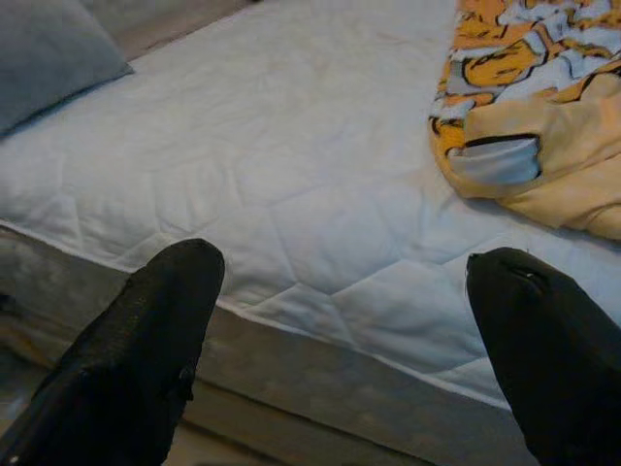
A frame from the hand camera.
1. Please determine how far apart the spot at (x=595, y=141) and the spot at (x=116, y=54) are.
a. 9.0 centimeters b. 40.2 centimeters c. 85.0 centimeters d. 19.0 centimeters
c
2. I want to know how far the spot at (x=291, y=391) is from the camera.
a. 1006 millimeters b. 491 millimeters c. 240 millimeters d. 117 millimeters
b
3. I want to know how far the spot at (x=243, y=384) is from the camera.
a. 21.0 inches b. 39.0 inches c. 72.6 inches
a
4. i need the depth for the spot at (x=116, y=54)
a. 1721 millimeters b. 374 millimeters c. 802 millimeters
c
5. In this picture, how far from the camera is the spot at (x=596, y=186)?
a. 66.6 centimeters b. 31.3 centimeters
b
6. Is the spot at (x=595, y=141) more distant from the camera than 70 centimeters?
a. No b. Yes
a
